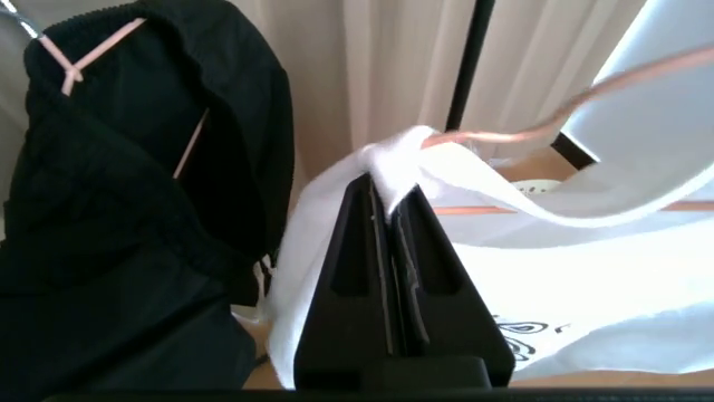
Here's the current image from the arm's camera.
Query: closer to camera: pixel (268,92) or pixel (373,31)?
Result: pixel (268,92)
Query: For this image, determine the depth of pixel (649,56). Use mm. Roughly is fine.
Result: 1085
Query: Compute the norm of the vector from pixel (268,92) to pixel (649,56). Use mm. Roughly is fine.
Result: 1233
